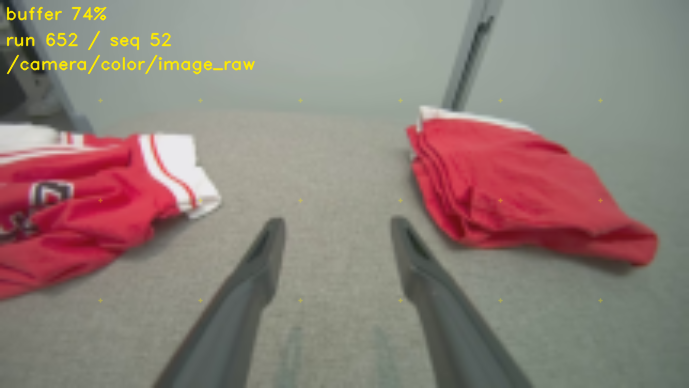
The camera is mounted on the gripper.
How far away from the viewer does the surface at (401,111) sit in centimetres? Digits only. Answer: 70.1
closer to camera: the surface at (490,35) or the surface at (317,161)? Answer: surface at (317,161)
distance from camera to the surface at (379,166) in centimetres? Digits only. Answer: 27.9
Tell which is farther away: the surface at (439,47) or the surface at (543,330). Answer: surface at (439,47)
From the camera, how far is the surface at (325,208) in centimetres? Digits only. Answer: 22.4
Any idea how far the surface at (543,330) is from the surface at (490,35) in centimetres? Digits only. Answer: 68.6
